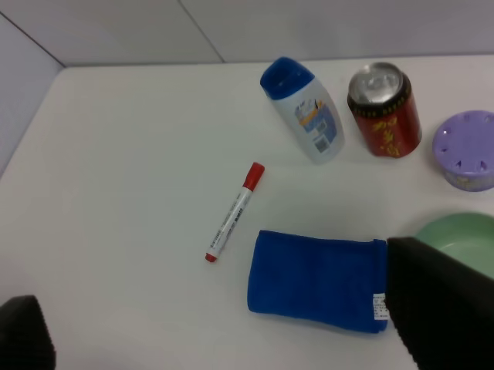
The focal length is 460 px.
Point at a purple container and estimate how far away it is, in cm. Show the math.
Location: (464, 139)
Endpoints: (463, 112), (463, 190)
Apparent span = 190 − 112 = 78 px
Real span ≈ 9.3 cm
Depth = focal length × real span ÷ apparent span = 460 × 9.3 ÷ 78 = 54.8 cm
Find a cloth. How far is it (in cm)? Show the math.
Location: (321, 280)
Endpoints: (316, 321), (323, 239)
Apparent span = √((323 − 316)² + (321 − 239)²) = 82 px
Real span ≈ 10.0 cm
Depth = focal length × real span ÷ apparent span = 460 × 10.0 ÷ 82 = 56.1 cm
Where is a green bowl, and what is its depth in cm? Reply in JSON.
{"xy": [464, 235], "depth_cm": 51.2}
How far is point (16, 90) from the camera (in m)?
1.009
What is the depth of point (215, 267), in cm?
65.5
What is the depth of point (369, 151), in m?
0.641
